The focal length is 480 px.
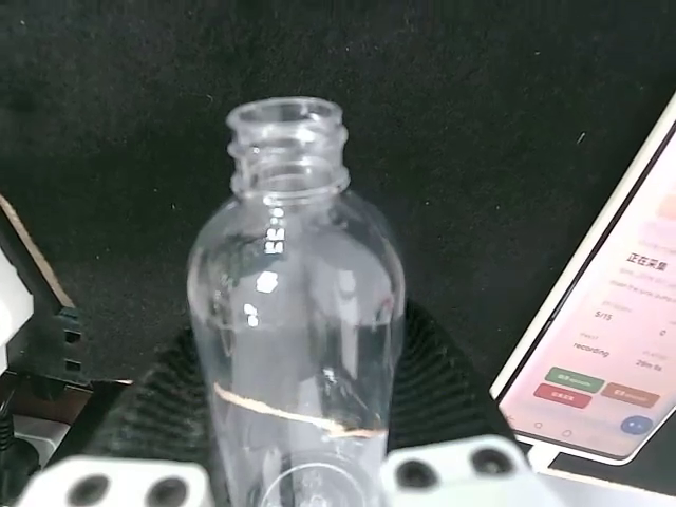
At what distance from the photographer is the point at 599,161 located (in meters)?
0.17

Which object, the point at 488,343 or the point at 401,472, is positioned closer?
the point at 401,472

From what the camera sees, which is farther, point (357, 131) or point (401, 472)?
point (357, 131)

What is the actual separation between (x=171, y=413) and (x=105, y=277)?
125 mm

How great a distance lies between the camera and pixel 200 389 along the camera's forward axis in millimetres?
104

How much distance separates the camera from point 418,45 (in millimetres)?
151

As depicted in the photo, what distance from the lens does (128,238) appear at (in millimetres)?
190

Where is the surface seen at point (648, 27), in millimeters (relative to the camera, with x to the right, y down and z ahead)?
(95, -67, 144)

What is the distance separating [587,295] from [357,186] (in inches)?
3.81

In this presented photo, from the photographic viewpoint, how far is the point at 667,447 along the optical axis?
0.717 ft

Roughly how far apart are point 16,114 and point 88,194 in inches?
1.39

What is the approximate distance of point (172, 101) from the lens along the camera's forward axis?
0.16 meters

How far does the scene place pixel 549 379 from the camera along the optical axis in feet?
0.66

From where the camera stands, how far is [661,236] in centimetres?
16.8

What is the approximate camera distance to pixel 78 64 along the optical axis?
159mm

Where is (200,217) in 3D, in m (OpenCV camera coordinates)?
(-0.051, -0.012, 0.184)

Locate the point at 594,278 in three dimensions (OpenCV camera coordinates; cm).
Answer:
(9.7, 1.1, 17.9)

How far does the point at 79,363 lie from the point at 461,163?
193mm

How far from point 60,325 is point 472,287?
0.593ft

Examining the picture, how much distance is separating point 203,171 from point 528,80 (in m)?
0.12
